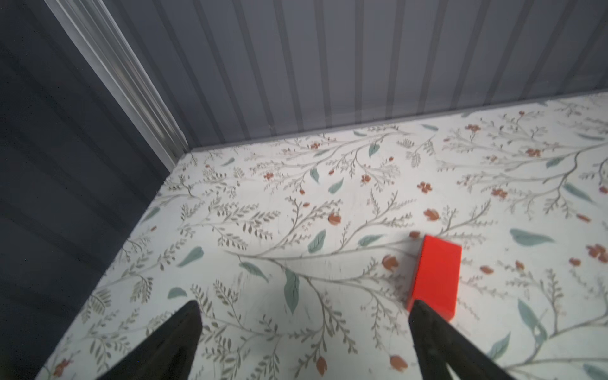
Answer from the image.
I'm trying to figure out how much farther back the surface at (319,64) is than the surface at (56,352). Any idea? (Unit: cm) Reply in plain English.
Answer:
The surface at (319,64) is more remote from the camera than the surface at (56,352) by 14.6cm.
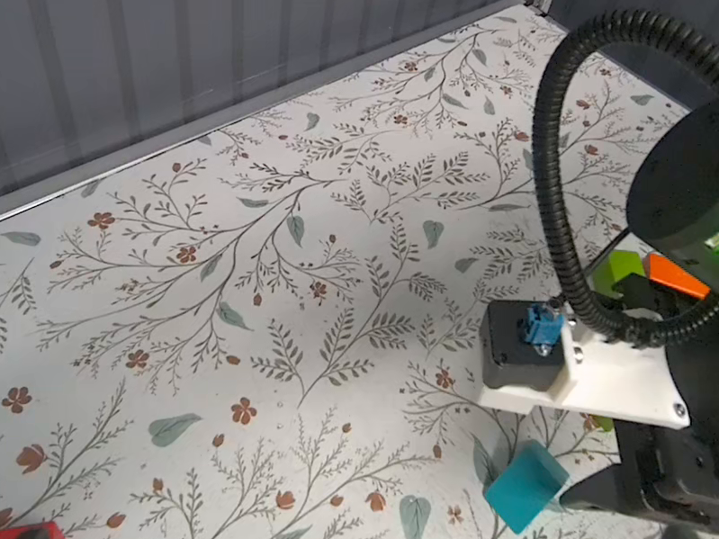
I'm trying to figure out how much farther back the surface at (514,192) is than the surface at (657,164). Any idea? (Unit: cm) Reply in plain English.
Answer:
The surface at (514,192) is more remote from the camera than the surface at (657,164) by 33.8cm.
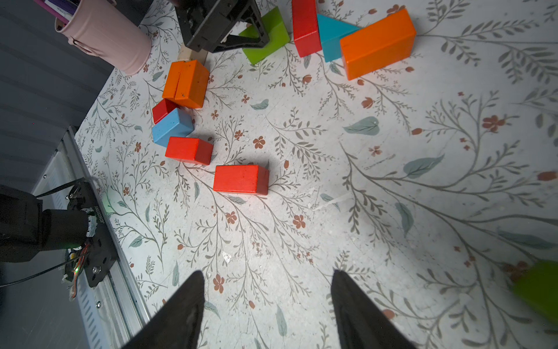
I'm trying to figure out how much farther back the surface at (85,250) is than the surface at (330,167). Any idea? (Unit: cm) Reply in plain English.
Answer:
The surface at (85,250) is more remote from the camera than the surface at (330,167) by 13.1cm.
